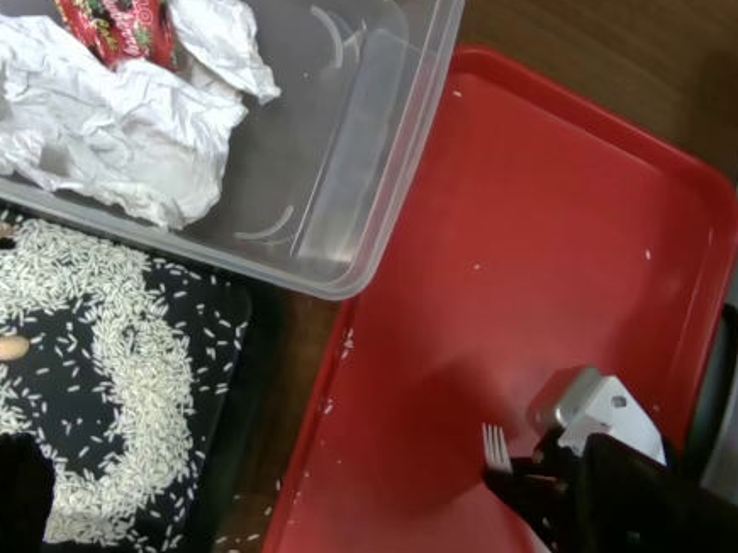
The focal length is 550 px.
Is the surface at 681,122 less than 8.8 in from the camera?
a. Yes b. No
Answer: b
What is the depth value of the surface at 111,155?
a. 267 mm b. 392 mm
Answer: a
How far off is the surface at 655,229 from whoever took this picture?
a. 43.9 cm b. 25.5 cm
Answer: a
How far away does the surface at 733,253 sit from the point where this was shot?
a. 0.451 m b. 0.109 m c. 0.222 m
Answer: a
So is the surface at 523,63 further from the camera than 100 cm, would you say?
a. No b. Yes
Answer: a
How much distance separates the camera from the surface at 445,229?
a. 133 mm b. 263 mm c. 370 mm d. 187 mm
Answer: c
